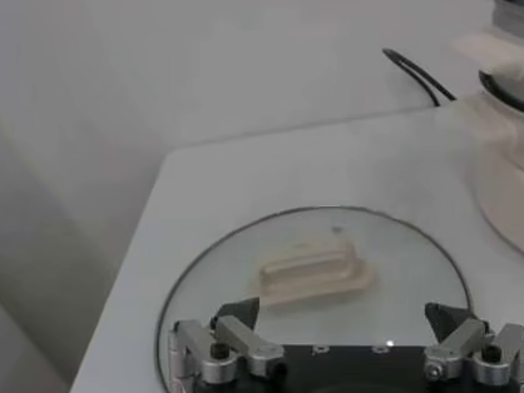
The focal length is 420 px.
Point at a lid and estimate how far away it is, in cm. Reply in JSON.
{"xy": [346, 270], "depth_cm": 34.3}
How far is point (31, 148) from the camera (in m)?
0.599
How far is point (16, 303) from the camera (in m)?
0.744
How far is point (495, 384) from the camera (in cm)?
14.3
